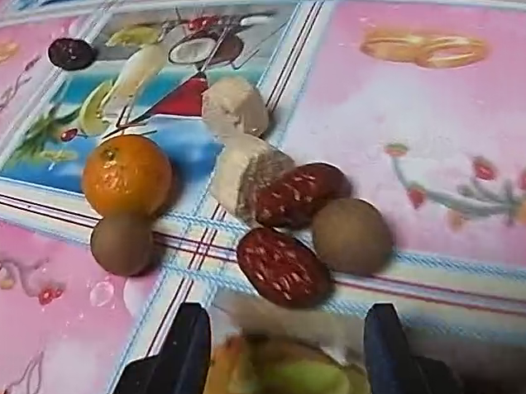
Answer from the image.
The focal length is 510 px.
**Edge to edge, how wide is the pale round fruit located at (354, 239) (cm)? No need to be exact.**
2 centimetres.

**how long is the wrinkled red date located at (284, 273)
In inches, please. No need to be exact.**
1 inch.

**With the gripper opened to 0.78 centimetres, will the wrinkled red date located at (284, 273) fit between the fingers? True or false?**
False.

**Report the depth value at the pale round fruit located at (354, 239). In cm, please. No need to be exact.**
14 centimetres.

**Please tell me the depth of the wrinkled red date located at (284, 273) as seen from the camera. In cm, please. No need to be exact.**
14 centimetres.

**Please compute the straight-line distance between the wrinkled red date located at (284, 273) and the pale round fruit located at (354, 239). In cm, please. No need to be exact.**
2 centimetres.

